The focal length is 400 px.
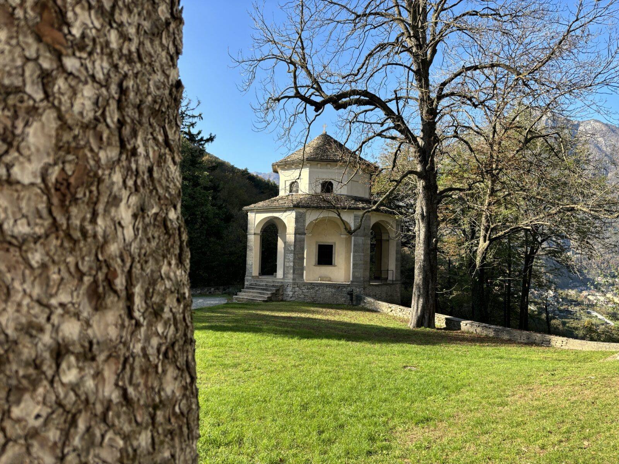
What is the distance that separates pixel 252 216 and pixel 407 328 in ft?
38.2

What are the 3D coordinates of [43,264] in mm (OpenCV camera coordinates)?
(-632, 78, 959)

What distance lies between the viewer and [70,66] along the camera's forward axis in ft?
3.34

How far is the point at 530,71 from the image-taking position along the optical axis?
8484 mm

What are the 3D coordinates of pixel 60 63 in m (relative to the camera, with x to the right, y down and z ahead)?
(-0.62, -0.42, 1.00)

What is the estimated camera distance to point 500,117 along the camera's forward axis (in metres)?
9.12

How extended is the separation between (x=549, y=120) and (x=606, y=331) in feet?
49.0

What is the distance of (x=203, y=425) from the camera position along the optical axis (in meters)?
4.46

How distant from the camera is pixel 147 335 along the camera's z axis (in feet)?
3.78

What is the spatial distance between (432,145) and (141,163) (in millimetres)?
12555

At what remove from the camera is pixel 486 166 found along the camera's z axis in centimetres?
1061

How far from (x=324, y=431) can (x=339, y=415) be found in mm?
502

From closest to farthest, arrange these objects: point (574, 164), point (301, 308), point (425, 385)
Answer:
point (425, 385) → point (574, 164) → point (301, 308)

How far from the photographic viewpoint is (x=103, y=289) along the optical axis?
105 cm

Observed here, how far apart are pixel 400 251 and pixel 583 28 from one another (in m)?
15.7

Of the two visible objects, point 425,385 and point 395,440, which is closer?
point 395,440

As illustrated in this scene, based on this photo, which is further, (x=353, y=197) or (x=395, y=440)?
(x=353, y=197)

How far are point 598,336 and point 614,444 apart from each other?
19.4m

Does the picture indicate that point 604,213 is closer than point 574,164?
Yes

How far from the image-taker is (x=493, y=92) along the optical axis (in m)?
8.80

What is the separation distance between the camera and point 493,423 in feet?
16.0

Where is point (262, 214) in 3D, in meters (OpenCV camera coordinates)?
(-2.56, -0.97, 21.72)

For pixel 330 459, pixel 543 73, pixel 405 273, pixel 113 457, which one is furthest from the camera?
pixel 405 273
